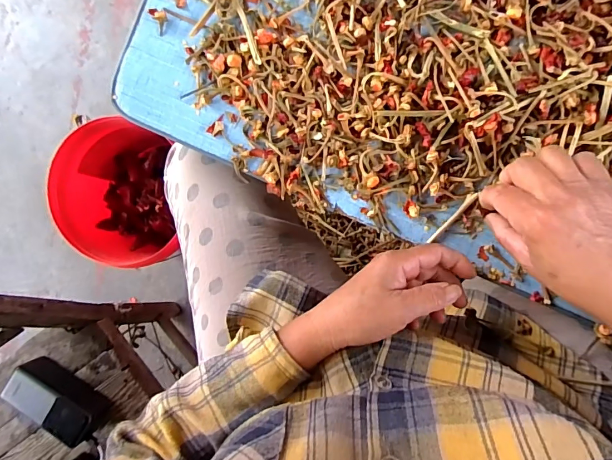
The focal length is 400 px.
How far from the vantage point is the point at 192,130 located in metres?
0.38

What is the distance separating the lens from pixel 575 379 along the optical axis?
0.36m

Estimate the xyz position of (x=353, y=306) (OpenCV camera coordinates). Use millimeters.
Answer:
(35, 57, 301)

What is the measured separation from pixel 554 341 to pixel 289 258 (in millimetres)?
263

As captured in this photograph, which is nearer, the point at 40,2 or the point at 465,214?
the point at 465,214

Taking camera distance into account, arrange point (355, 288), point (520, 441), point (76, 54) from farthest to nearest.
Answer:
point (76, 54) → point (355, 288) → point (520, 441)

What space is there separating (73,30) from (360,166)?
926 millimetres

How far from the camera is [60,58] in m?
0.98

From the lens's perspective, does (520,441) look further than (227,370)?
No

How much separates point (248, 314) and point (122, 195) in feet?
1.62

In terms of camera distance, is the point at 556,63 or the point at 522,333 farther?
the point at 522,333

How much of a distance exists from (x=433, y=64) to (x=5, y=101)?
43.22 inches

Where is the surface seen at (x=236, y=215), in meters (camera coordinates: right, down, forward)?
(-0.076, -0.016, 0.435)

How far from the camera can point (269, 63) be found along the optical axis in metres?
0.36

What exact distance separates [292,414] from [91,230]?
619 mm

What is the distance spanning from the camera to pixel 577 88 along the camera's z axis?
31.2 centimetres

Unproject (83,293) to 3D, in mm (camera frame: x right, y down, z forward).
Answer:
(-538, 153, 971)

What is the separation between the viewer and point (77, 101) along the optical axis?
958 mm

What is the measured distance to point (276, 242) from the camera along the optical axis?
0.44 m

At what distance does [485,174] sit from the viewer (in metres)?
0.34

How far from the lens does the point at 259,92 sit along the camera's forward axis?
366mm

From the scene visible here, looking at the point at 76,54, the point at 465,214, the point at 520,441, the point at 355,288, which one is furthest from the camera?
the point at 76,54

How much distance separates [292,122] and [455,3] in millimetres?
168
